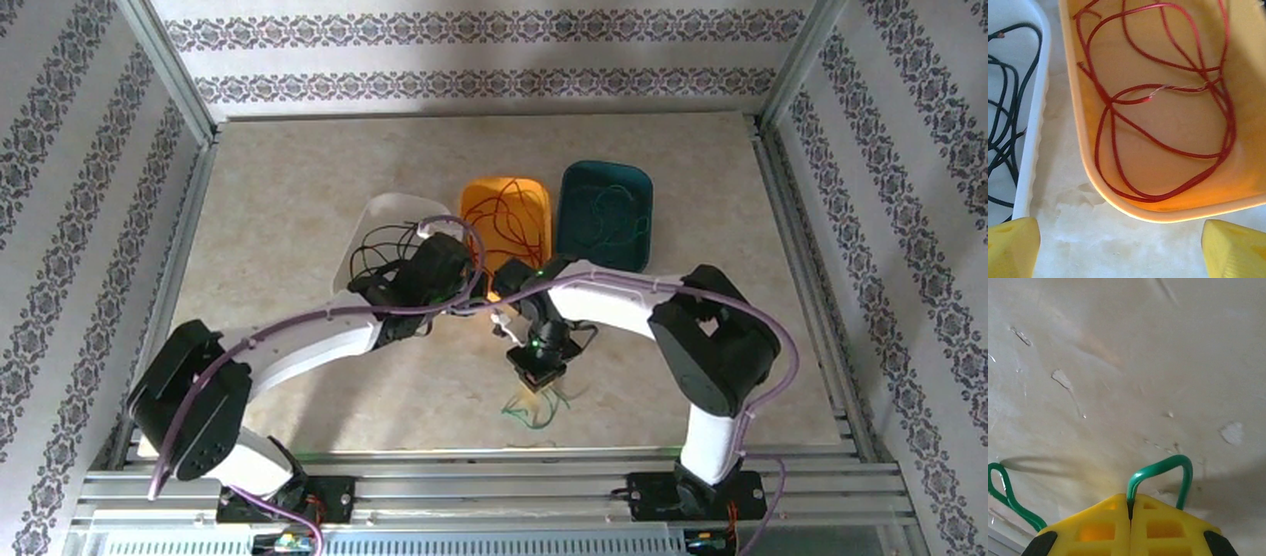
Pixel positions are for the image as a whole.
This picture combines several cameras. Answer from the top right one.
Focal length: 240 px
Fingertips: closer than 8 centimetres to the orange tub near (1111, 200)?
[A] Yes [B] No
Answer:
[A] Yes
